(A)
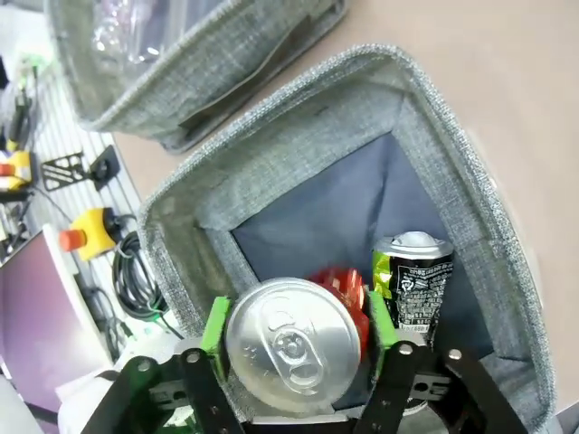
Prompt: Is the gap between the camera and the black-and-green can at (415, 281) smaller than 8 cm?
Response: No.

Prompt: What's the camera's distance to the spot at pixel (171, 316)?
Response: Around 48.0 cm.

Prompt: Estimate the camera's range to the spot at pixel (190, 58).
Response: Looks like 18.2 cm.

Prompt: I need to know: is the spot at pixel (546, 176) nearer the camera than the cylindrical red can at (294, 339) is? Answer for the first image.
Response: No.

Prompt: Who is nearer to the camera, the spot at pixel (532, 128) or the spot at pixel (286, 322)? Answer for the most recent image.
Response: The closer one is the spot at pixel (286, 322).

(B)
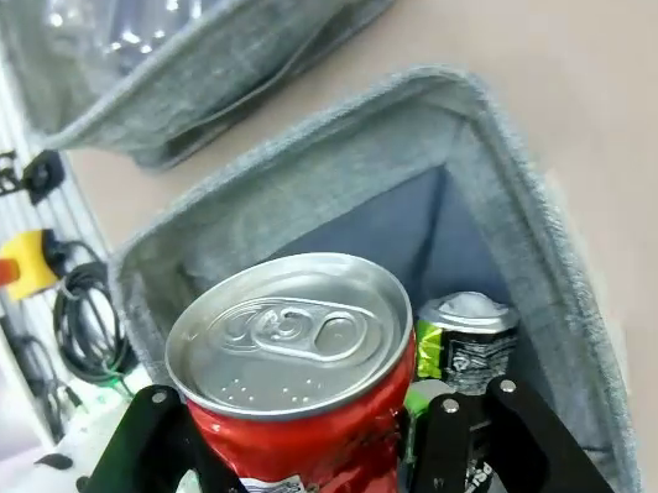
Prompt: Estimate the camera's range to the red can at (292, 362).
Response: The depth is 10.2 cm.

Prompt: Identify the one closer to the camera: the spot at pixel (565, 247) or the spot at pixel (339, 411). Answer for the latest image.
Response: The spot at pixel (339, 411), by the look of it.

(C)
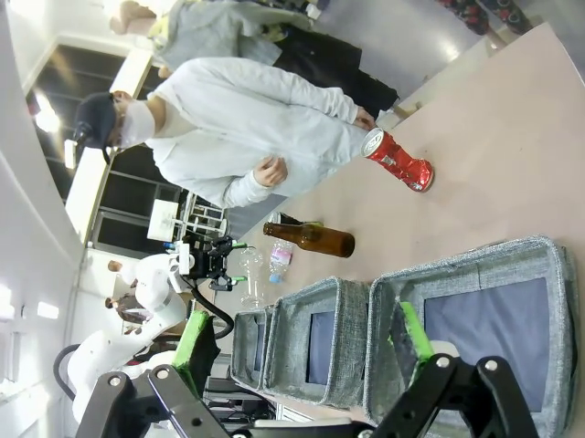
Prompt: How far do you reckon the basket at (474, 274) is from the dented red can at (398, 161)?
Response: Roughly 20.5 cm.

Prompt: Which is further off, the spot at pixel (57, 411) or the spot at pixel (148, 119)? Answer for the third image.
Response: I'd go with the spot at pixel (57, 411).

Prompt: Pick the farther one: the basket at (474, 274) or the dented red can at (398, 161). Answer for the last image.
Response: The dented red can is the more distant one.

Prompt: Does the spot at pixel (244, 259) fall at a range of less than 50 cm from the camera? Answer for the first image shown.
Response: Yes.

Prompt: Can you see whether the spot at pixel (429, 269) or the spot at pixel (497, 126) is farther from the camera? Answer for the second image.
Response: The spot at pixel (429, 269), I'd say.

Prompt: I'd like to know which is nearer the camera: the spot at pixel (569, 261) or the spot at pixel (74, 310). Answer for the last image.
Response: The spot at pixel (569, 261) is in front.

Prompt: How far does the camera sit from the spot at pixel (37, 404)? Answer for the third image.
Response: Somewhere near 256.3 cm.

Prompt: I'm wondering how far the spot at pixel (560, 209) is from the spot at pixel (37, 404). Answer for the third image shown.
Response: Straight line: 446.0 cm.

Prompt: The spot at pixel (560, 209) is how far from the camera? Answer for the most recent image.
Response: The camera is 29.8 cm from the spot at pixel (560, 209).

